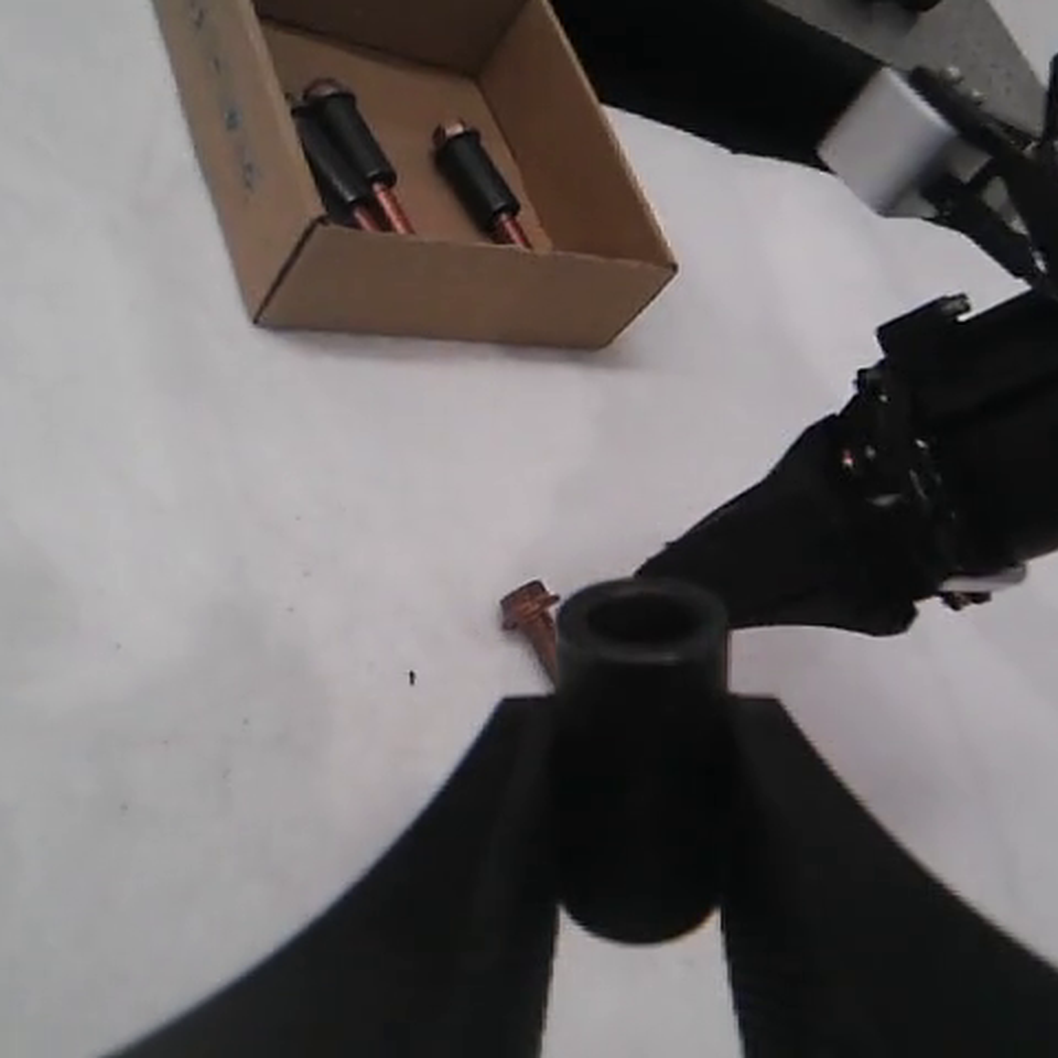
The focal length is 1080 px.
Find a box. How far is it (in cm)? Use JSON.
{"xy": [428, 65], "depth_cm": 46.6}
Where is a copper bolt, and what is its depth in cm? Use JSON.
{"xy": [525, 607], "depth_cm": 32.7}
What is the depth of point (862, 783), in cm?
39.1
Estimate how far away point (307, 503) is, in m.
0.314
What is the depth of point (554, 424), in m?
0.397
